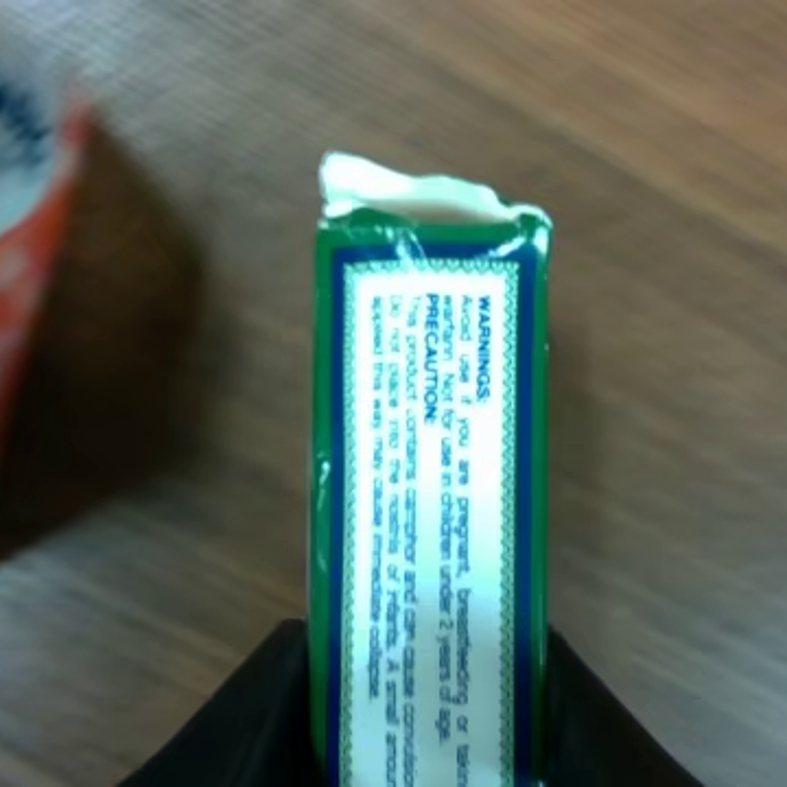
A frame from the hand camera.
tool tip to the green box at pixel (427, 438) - 4.0 cm
